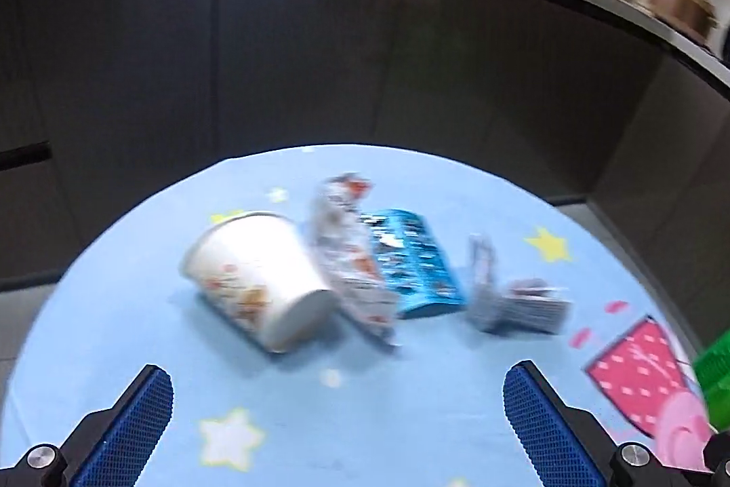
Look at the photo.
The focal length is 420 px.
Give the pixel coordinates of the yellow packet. Not in frame.
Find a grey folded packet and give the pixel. (517, 305)
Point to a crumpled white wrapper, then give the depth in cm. (352, 262), 26.5 cm
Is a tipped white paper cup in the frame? Yes.
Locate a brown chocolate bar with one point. Not in frame.
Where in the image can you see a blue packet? (415, 262)
